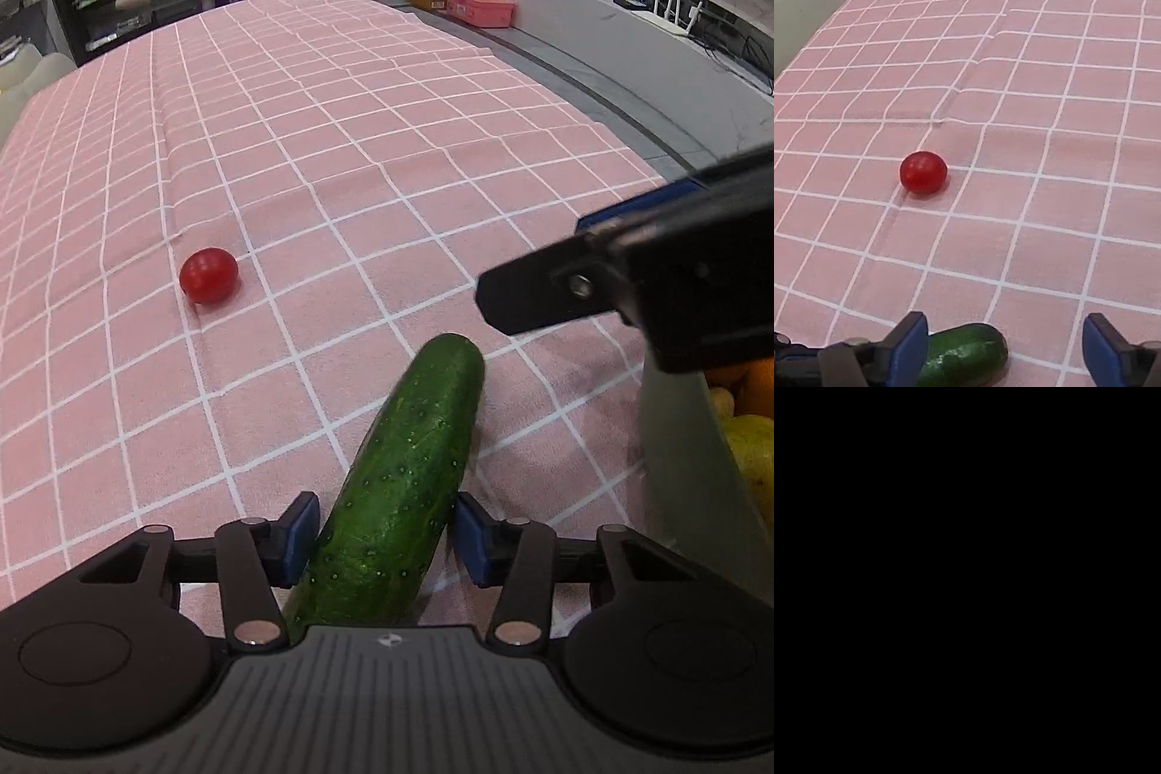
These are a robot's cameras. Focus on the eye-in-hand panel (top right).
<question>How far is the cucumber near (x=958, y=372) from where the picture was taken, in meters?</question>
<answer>The cucumber near (x=958, y=372) sits about 0.201 m away.</answer>
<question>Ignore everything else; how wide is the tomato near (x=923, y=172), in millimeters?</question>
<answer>Best guess: 33 mm.</answer>
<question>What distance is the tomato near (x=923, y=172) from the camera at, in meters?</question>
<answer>That's 0.291 m.</answer>
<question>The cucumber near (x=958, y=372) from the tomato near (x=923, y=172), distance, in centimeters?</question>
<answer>My estimate is 13.7 cm.</answer>
